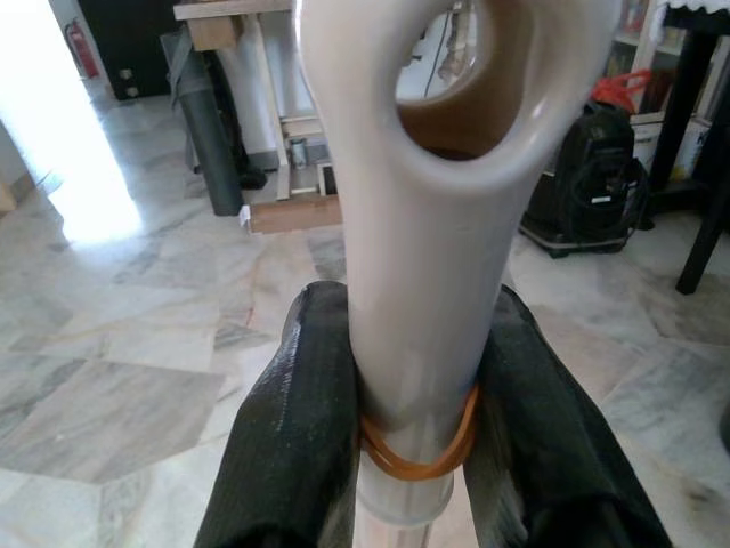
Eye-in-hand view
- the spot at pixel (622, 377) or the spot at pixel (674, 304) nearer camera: the spot at pixel (622, 377)
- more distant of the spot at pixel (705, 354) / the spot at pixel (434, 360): the spot at pixel (705, 354)
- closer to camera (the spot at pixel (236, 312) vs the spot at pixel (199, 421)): the spot at pixel (199, 421)
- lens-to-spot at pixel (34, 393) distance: 110cm
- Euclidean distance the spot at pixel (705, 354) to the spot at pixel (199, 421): 115cm
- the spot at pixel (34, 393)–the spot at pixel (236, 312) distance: 50cm
